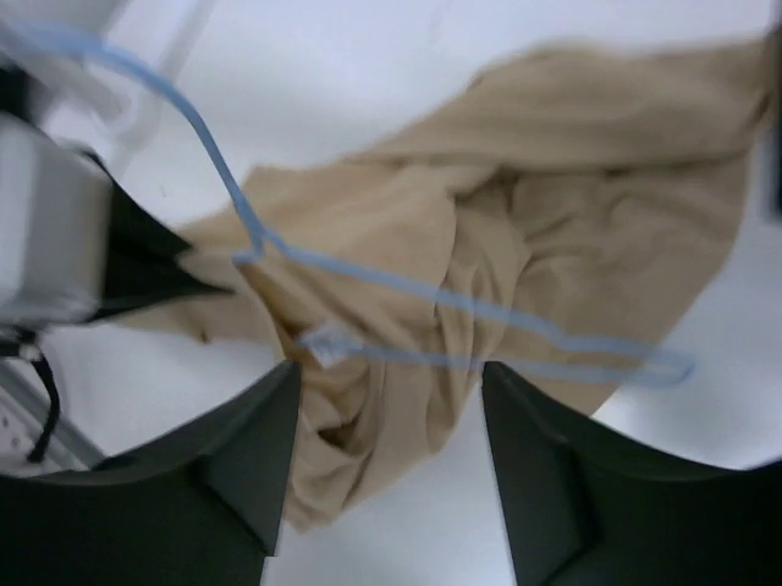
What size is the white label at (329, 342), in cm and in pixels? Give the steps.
Physical size ≈ 3.0 cm
Endpoints: (314, 328), (345, 358)
Size in the image = √((345 - 314)² + (358 - 328)²) = 43 px
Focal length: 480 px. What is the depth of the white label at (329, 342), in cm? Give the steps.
Depth = focal length × physical size / size in the image = 480 × 3.0 / 43 = 33.5 cm
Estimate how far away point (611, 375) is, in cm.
32.0
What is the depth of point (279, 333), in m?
0.307
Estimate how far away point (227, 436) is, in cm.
8.6
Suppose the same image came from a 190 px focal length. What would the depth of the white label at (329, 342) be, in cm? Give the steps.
Depth = focal length × physical size / size in the image = 190 × 3.0 / 43 = 13.3 cm
